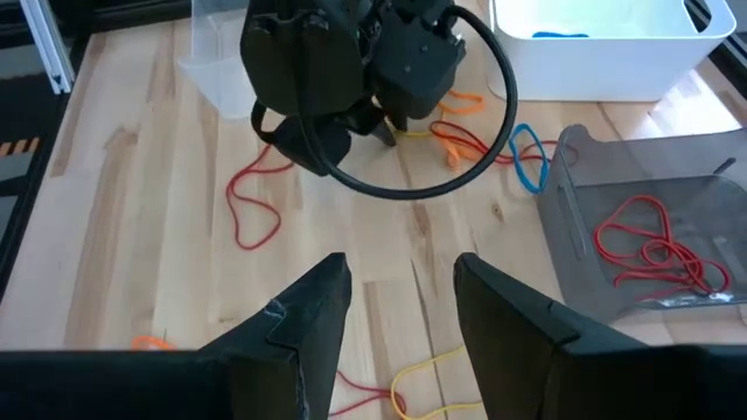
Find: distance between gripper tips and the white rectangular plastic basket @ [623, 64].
Estimated at 13.8 inches.

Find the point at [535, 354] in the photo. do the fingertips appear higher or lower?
The fingertips are higher in the photo.

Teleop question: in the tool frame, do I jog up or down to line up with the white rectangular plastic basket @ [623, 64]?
You'd move up.

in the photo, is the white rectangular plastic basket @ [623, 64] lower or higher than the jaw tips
In the photo, the white rectangular plastic basket @ [623, 64] appears higher than the jaw tips.

